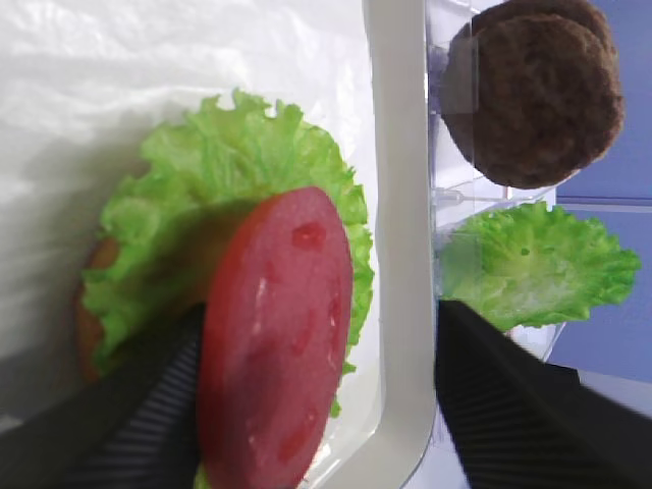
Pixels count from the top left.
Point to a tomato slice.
(274, 336)
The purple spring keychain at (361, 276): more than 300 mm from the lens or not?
I can't tell, because I don't see any purple spring keychain.
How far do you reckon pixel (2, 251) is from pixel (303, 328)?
Straight line: 70 mm.
